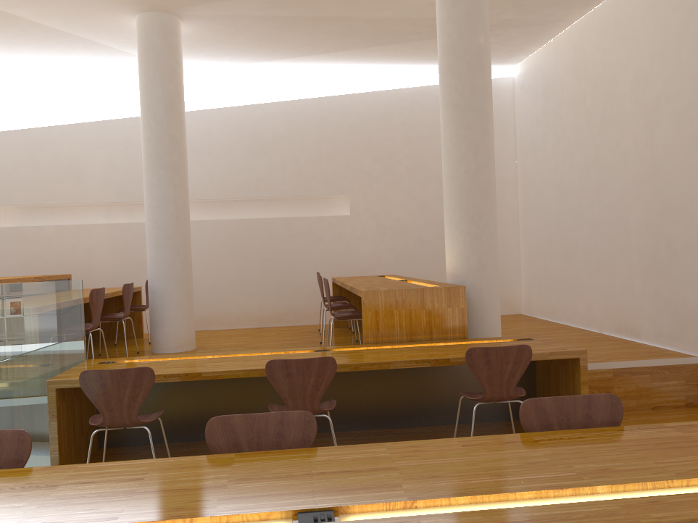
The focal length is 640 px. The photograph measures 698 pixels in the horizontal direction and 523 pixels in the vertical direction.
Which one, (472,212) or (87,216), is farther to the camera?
(87,216)

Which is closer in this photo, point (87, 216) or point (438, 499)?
point (438, 499)

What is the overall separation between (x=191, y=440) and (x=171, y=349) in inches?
74.9

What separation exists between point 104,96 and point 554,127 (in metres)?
5.45

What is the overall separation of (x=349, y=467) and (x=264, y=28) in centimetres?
566

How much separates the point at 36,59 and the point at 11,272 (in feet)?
8.37

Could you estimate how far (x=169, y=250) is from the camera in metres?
6.17

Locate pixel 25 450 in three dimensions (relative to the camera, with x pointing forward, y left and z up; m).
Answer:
(2.18, 1.10, -0.64)

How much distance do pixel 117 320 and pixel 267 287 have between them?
2.45m

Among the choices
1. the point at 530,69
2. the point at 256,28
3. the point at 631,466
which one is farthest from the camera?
the point at 530,69

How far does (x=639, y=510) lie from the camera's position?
1530 millimetres

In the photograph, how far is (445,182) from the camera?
524 centimetres

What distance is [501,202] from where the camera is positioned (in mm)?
8425

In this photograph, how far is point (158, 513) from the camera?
1.64m

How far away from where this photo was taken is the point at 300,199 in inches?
331

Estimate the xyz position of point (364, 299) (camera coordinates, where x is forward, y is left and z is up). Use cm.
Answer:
(458, -11, -27)

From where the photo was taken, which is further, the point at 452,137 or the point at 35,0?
the point at 35,0

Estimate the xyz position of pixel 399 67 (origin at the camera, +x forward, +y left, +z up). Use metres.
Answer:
(8.17, -0.63, 2.47)

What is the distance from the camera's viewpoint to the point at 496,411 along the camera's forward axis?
462 centimetres

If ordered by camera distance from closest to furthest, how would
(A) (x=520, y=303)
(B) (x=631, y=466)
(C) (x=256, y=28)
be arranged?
(B) (x=631, y=466) → (C) (x=256, y=28) → (A) (x=520, y=303)

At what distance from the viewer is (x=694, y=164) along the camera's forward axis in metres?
4.80

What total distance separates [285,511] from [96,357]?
4.99m

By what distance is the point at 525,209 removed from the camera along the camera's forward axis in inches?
323
